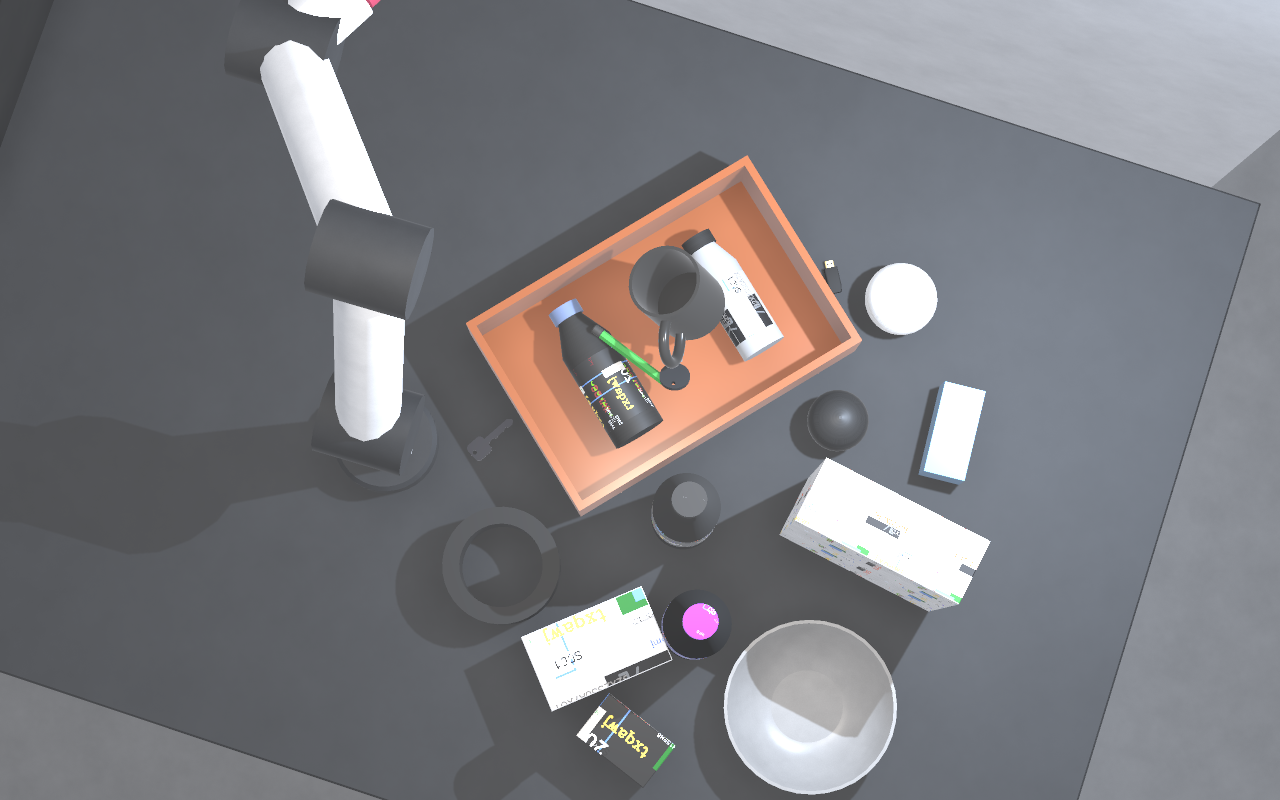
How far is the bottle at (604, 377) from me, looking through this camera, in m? 2.31 m
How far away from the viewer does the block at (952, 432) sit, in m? 2.32 m
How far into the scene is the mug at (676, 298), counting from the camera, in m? 2.34 m
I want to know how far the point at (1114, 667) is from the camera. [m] 2.34 m
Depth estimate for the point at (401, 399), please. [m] 2.13 m
